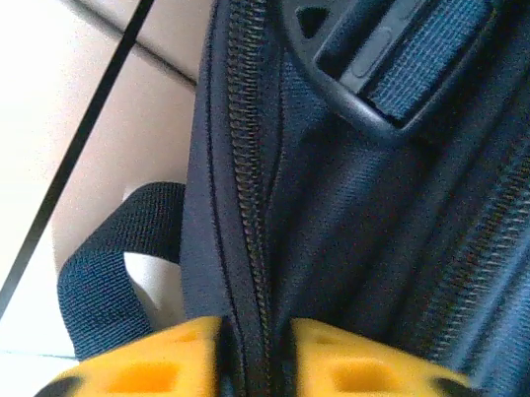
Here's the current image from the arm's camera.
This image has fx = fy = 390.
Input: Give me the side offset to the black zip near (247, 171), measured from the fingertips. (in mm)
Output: 2 millimeters to the left
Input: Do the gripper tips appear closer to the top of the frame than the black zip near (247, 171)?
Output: no
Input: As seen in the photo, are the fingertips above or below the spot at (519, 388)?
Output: above
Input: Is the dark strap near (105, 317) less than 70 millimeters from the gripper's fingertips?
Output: yes
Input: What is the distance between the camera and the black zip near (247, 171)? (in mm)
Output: 84 millimeters
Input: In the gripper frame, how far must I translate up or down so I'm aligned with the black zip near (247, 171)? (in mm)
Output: 39 millimeters up
